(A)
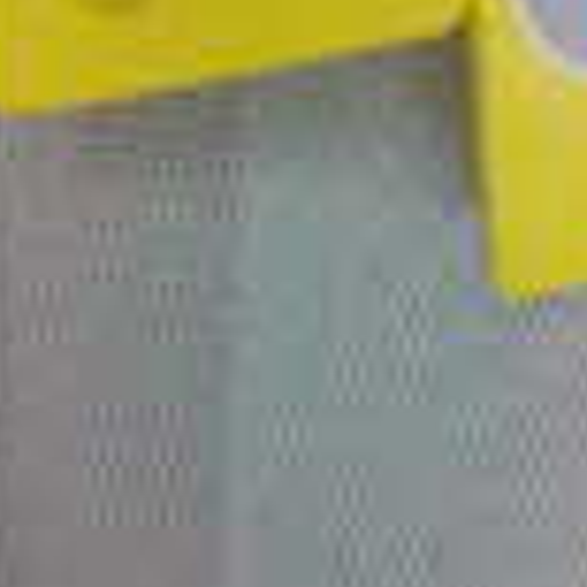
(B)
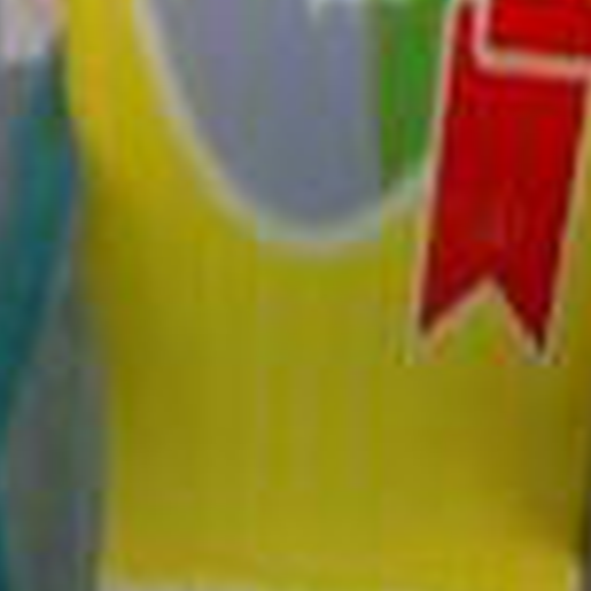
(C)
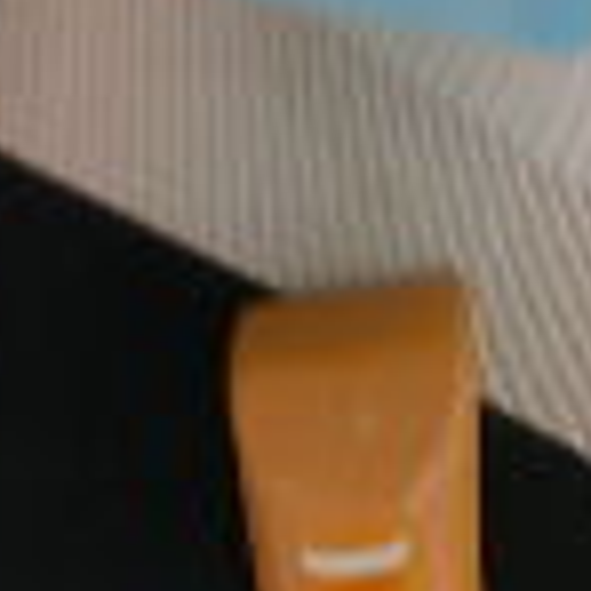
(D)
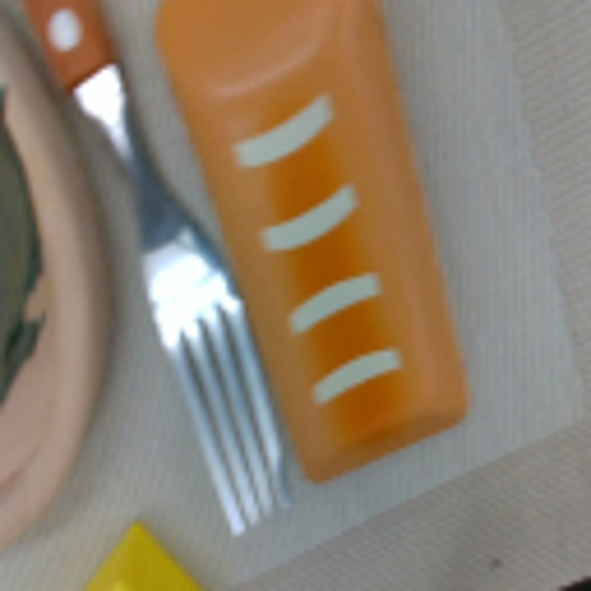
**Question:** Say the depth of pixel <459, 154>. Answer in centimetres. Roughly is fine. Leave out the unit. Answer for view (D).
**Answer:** 14

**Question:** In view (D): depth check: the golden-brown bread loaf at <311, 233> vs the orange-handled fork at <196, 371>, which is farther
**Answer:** orange-handled fork

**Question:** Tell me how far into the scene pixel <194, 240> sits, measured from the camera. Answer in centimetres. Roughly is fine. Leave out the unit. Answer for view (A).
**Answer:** 13

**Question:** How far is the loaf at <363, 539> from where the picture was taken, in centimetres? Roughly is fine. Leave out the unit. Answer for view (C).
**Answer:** 19

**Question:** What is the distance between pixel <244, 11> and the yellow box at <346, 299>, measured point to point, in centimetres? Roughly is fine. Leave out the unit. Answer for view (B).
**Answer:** 2

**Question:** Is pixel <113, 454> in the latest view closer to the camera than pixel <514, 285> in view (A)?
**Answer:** no

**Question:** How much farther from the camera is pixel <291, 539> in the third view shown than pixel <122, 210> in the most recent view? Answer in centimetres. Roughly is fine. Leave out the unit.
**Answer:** 4

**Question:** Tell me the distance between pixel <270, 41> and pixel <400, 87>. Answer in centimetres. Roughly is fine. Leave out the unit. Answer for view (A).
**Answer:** 4

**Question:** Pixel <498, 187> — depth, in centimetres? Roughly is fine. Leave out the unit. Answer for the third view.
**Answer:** 18

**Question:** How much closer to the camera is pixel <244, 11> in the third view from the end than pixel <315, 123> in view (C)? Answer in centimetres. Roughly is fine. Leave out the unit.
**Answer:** 11

